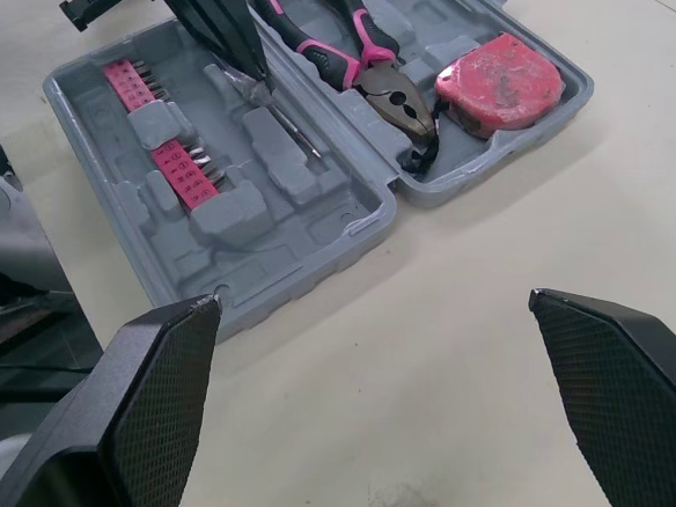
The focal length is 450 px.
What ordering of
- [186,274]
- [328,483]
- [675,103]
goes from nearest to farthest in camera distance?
1. [328,483]
2. [186,274]
3. [675,103]

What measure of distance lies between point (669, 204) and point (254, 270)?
211mm

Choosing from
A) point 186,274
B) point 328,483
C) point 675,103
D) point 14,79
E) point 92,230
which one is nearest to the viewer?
point 328,483

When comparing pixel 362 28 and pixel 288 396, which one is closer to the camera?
pixel 288 396

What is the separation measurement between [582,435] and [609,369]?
0.059ft

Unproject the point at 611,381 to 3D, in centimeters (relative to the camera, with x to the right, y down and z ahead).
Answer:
(4.4, 2.1, 7.3)

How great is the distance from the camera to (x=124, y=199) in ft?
0.746

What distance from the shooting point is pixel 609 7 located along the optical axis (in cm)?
30.9

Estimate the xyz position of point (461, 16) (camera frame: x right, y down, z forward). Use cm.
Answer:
(7.6, -14.7, 28.6)

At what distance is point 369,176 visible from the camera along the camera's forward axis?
0.222 meters

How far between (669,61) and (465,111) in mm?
148

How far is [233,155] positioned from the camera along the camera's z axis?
0.245 metres

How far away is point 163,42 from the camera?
0.283m

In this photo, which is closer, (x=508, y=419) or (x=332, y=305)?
(x=508, y=419)

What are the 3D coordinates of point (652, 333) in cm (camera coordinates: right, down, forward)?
(4.8, 1.2, 6.9)

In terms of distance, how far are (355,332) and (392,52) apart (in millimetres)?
162

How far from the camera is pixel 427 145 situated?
0.241 m

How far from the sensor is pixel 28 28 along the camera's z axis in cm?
32.2

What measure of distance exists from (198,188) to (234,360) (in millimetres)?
87

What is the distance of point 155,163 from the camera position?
0.239 metres

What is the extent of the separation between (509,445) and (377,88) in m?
0.189

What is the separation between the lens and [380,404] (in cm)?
19.2

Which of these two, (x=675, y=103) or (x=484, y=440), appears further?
(x=675, y=103)
